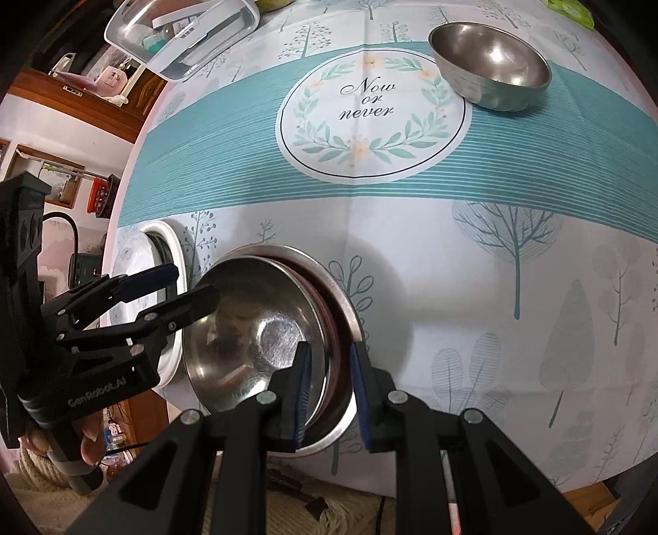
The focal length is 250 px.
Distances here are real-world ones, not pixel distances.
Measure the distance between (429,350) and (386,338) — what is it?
0.03 m

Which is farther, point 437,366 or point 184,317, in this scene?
point 437,366

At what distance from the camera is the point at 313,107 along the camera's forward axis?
0.22 metres

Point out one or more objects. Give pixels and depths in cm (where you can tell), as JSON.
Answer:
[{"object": "small steel bowl", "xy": [493, 66]}, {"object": "patterned white plate", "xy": [123, 255], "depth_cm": 28.1}, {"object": "clear plastic container", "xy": [185, 37]}]

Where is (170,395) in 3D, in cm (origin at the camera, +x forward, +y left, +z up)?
(26.2, 21.4, -15.0)

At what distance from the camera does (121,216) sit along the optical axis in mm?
366

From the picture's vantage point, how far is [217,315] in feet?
0.53

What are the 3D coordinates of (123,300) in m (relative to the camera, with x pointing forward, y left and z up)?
(0.141, 0.154, -0.013)

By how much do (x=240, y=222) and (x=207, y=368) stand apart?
14.3cm

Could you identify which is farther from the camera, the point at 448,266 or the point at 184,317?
the point at 448,266

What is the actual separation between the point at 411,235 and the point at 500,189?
3.33 inches

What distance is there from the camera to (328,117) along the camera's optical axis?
21.0 cm

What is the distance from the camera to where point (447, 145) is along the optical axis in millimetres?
169

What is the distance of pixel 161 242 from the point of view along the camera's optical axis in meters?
0.26

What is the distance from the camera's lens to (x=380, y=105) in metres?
0.19

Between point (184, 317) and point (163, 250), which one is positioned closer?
point (184, 317)

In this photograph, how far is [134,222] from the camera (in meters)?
0.33

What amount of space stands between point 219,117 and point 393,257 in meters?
0.31
